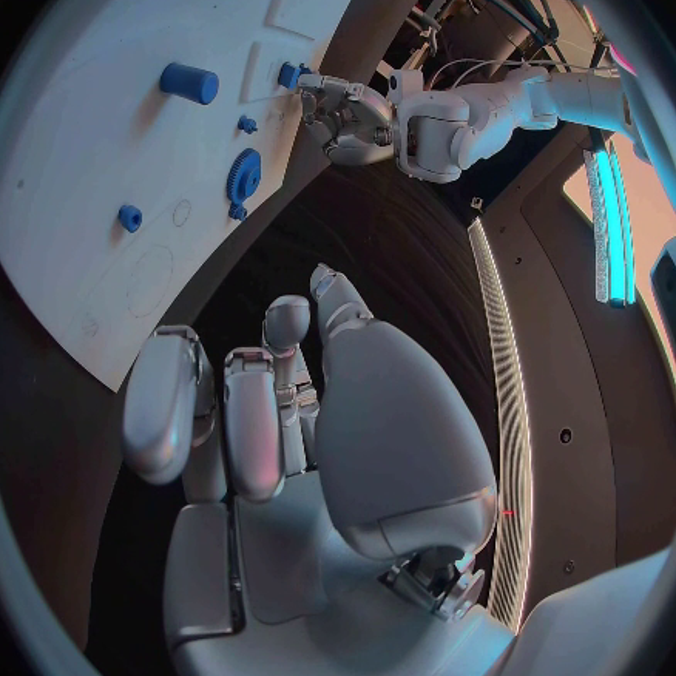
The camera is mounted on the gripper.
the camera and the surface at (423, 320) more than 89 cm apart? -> Yes.
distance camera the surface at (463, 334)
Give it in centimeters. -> Roughly 146 cm.
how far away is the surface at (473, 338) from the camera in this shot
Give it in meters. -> Roughly 1.53 m.
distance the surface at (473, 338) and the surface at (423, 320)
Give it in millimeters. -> Roughly 704 mm.
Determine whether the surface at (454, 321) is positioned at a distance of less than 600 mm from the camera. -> No.
